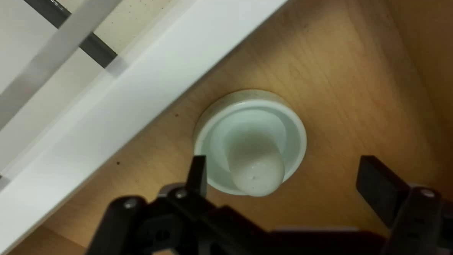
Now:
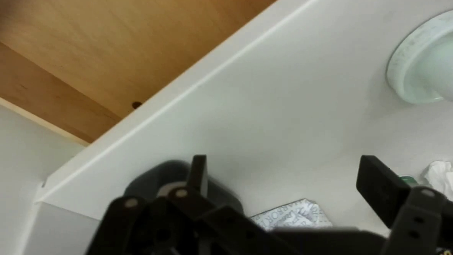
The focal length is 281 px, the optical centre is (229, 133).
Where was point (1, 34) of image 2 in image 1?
[70, 231]
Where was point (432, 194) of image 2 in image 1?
on the gripper
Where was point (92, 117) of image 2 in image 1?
out of view
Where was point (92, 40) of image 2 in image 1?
hidden
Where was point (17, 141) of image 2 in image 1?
out of view
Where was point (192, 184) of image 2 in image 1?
on the gripper
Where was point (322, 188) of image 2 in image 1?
out of view
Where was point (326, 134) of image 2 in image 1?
out of view
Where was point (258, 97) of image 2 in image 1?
out of view
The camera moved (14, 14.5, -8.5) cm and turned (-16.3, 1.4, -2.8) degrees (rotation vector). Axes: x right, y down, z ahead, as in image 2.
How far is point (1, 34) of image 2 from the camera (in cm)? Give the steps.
Same point in image 1: (70, 231)
Lens distortion: small
Corrected for the turn = (70, 231) rotated by (16.3, -1.4, 2.8) degrees = (67, 141)
Disparity in y = 141 − 34 = 107 px
Pixels from centre = 141 − 133 = 8 px
Depth = (focal length × move down − pixels from centre × move ahead) / disparity = (281 × 14.5 − 8 × (-8.5)) / 107 = (4074.5 − (-68)) / 107 = 4142.5 / 107 = 38.7 cm
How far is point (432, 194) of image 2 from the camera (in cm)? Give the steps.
Same point in image 1: it moves with the camera, so can't triangulate
Depth ≈ 11.4 cm
